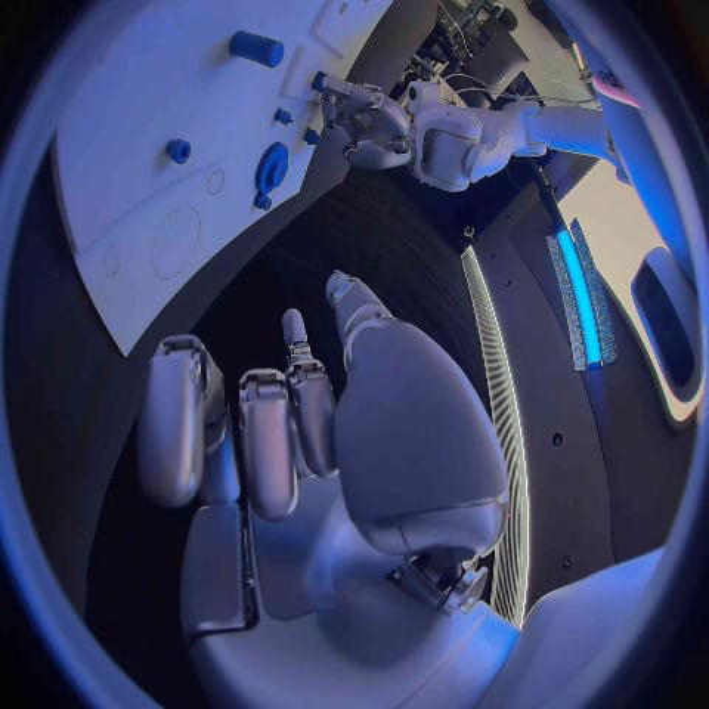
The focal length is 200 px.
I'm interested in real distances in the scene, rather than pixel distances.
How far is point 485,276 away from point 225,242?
2.27 m

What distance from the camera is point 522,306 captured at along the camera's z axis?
1240 mm

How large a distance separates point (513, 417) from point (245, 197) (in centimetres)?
155.4

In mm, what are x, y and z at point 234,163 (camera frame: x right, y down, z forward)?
(-122, -162, 152)

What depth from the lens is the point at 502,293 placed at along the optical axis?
1.47m

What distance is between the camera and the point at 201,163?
0.349 feet

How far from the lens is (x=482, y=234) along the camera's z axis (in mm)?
1999

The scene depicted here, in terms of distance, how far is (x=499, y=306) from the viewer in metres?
1.45

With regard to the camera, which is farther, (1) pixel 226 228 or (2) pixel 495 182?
(2) pixel 495 182

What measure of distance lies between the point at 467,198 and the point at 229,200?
265.1 cm

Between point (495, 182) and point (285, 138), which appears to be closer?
point (285, 138)

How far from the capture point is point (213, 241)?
0.20m

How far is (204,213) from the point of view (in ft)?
0.51

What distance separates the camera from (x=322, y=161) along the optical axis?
0.40 meters

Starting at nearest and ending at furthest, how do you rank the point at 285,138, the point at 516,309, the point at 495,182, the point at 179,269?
the point at 179,269, the point at 285,138, the point at 516,309, the point at 495,182

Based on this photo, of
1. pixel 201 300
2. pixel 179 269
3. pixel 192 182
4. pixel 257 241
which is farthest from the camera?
pixel 257 241

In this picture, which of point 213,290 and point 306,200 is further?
point 306,200

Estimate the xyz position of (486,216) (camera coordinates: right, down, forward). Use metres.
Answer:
(1.692, -1.363, 1.889)

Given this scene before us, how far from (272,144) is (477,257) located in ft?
8.15

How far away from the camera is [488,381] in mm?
1313

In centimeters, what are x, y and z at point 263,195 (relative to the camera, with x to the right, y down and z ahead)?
(-12.2, -18.1, 23.4)

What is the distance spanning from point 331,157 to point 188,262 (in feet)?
1.44

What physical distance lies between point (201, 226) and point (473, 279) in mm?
2376
